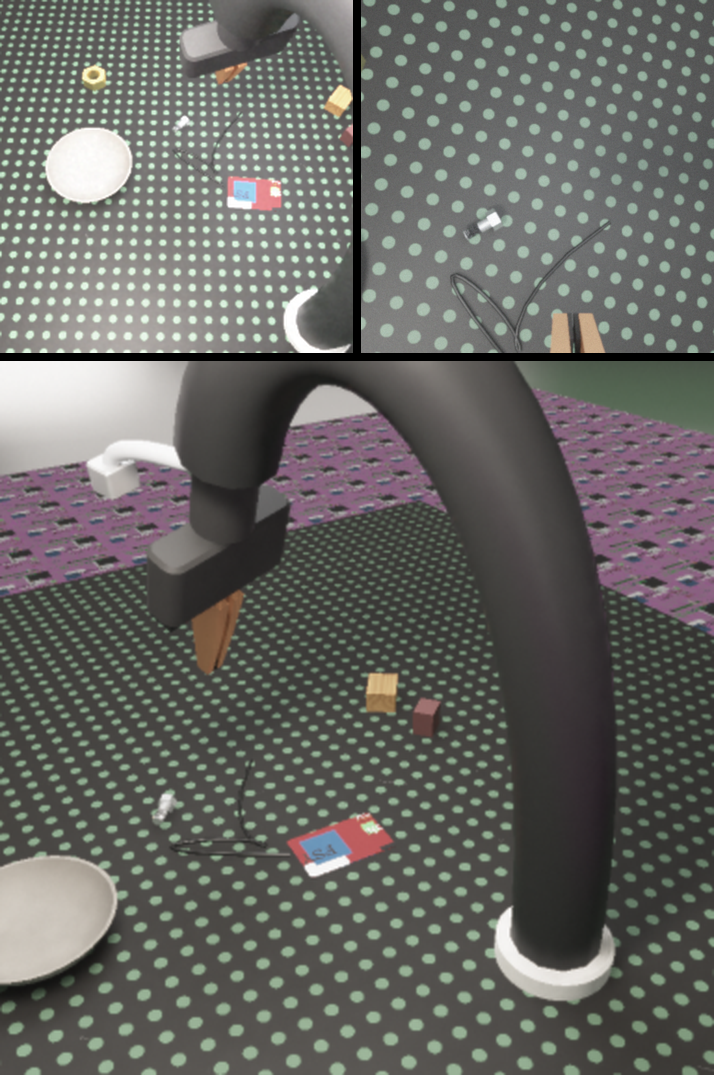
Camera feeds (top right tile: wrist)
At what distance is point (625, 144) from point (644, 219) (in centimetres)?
7.4

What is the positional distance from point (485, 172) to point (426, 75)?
0.339 feet

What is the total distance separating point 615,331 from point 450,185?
19.7 cm

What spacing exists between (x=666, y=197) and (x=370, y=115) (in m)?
0.28

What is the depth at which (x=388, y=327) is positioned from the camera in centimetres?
28.7

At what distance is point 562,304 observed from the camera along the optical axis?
1.008 ft

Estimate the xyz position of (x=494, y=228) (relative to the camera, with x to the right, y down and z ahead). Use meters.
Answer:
(-0.036, 0.044, 0.298)

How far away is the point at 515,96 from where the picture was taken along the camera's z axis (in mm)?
329

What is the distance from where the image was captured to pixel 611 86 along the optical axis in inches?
13.49

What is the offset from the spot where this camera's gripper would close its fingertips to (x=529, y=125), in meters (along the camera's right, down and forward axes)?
(-0.022, -0.111, 0.177)

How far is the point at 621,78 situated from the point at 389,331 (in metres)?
0.31

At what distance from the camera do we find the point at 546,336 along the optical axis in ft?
0.99

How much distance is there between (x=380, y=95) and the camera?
313 mm

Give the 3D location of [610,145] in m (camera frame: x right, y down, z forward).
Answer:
(0.071, -0.030, 0.334)

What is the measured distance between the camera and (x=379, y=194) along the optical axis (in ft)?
0.99

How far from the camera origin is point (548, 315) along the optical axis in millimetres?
305

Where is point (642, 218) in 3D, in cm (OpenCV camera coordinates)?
(10.1, 4.0, 32.8)

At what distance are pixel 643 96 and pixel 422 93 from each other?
8.39 inches

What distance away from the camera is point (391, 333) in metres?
0.29
